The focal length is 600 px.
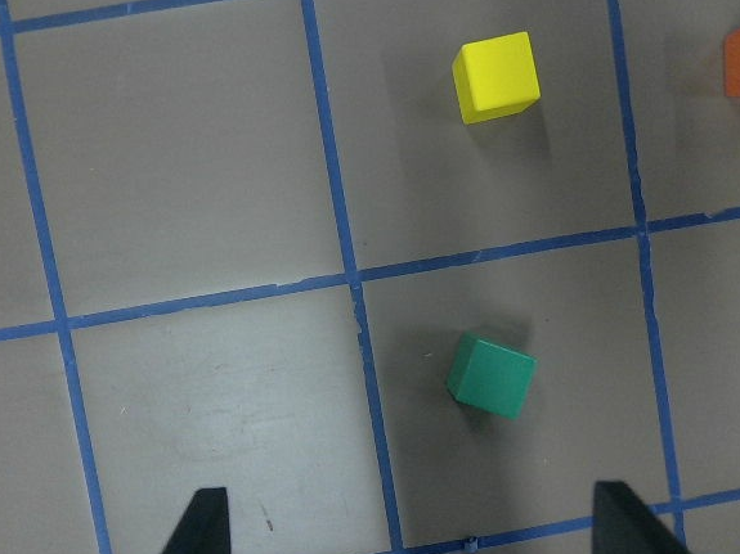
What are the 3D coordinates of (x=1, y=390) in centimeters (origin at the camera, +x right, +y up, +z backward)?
(-29.9, -9.2, -47.8)

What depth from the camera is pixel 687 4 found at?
0.485 meters

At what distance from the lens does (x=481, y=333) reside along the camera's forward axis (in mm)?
493

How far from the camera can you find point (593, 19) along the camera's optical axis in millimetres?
483

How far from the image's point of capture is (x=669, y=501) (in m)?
0.509

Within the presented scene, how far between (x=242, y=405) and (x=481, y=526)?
0.226 meters

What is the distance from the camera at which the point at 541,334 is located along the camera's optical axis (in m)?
0.496

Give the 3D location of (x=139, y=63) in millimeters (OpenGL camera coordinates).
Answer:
(-182, 169, -469)

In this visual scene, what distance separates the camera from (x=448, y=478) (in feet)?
1.637

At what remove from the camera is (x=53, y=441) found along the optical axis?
0.483m

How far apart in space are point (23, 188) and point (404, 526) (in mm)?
416

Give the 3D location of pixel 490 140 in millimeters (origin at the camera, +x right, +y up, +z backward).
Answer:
(98, 111, -485)

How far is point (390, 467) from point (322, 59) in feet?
1.108

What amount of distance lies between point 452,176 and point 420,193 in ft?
0.097

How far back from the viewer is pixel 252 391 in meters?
0.488

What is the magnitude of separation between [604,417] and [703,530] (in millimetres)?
135

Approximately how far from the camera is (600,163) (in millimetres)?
490

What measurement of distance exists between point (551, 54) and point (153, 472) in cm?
47.1
